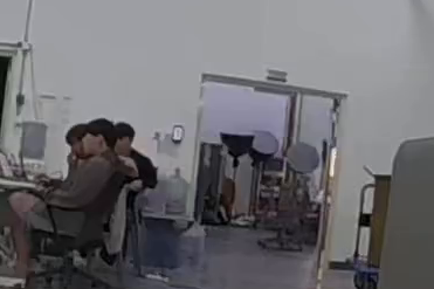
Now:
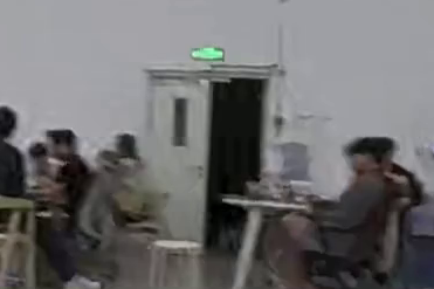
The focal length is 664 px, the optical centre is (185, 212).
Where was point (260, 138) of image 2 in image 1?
[1, 116]
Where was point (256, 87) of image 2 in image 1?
[1, 64]
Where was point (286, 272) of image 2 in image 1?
[14, 250]
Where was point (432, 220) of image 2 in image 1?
[165, 203]
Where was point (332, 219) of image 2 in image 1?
[61, 198]
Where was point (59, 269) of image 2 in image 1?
out of view
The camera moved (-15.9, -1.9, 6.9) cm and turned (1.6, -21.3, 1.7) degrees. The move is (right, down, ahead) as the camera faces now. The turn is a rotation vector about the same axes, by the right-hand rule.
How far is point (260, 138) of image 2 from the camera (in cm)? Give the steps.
Same point in image 1: (1, 116)
Lens distortion: too large to triangulate
Estimated depth ≈ 713.8 cm
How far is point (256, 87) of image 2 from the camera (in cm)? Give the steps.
Same point in image 1: (1, 64)
Lens distortion: too large to triangulate
Estimated depth ≈ 712.9 cm
